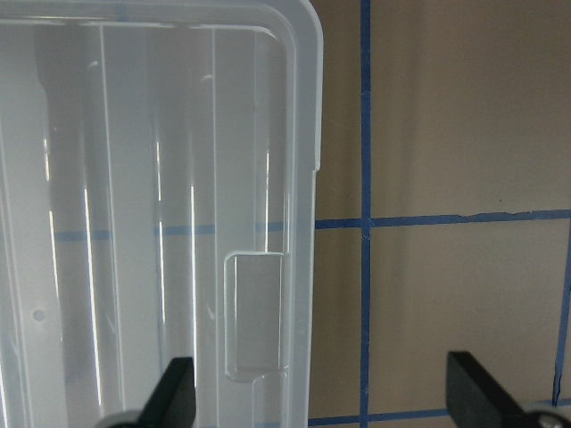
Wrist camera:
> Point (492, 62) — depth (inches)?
16.8
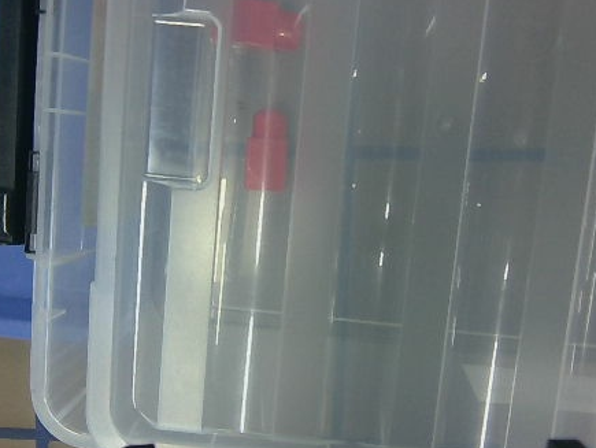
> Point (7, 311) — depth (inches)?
19.3
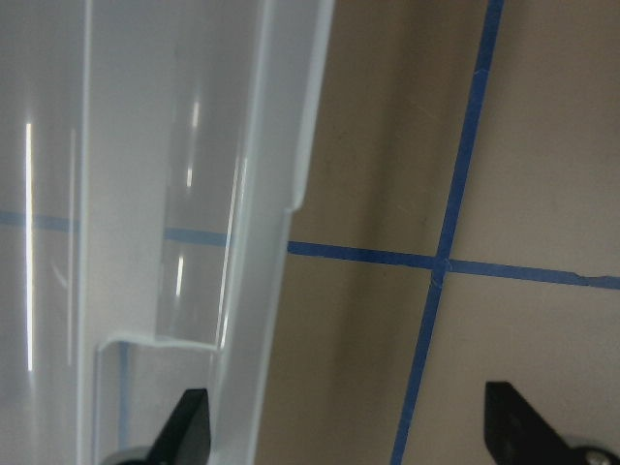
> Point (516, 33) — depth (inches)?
11.4
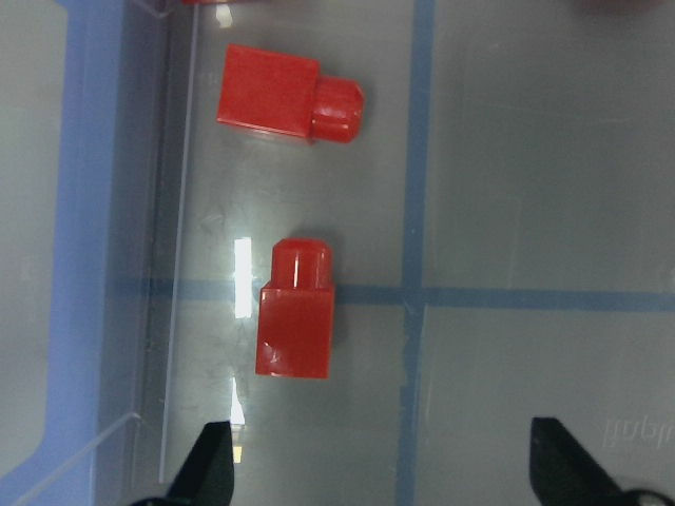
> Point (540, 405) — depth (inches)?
9.8
